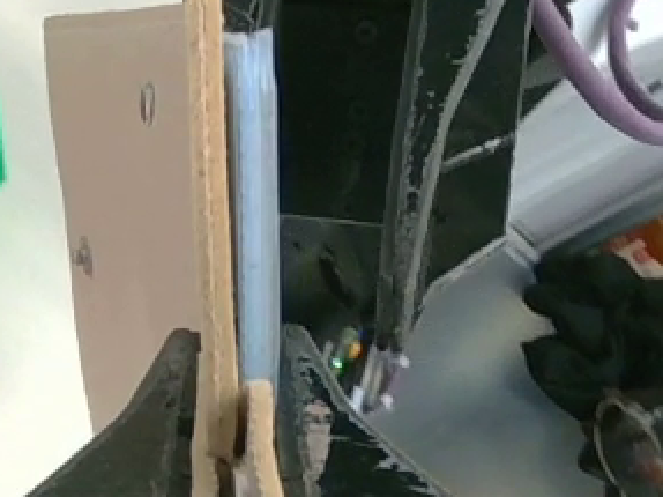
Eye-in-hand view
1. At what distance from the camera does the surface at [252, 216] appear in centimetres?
12.7 cm from the camera.
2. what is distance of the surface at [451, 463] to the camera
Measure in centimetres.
It's about 80.6 cm away.
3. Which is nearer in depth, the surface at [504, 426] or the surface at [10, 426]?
The surface at [10, 426] is closest.
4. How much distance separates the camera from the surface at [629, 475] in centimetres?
Somewhere near 91.0 cm.
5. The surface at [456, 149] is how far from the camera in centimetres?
Maybe 21.5 cm.
